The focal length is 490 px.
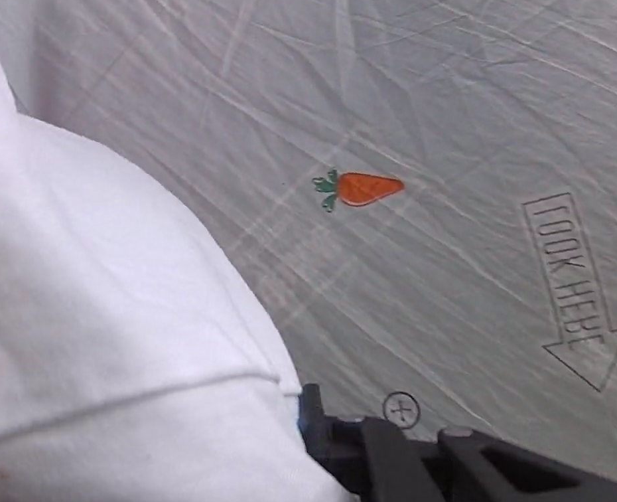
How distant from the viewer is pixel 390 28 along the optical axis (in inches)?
15.74

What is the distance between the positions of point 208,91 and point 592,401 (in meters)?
0.398

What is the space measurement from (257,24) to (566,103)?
0.273 m

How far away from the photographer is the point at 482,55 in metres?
0.365

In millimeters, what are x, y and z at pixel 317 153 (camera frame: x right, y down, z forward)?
(8, -81, 409)

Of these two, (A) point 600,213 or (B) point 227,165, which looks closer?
(A) point 600,213

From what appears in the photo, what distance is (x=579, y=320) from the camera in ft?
1.035

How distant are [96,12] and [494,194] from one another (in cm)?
35.9

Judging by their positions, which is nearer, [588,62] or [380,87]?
[588,62]

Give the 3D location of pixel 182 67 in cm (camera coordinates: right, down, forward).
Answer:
(-11.1, -16.4, 41.2)

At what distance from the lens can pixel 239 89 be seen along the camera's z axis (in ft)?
1.380

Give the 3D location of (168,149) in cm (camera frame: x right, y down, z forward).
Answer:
(-12.2, -9.0, 41.9)

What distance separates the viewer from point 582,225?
32.4 centimetres

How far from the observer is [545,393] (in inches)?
12.44

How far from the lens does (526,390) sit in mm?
322

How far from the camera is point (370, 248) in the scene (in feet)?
1.265

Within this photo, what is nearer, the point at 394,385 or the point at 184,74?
the point at 394,385

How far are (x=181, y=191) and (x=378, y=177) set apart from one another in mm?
169

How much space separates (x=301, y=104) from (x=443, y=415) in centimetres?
27.8

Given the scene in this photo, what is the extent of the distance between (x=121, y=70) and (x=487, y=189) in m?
0.321

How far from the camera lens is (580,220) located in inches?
12.82
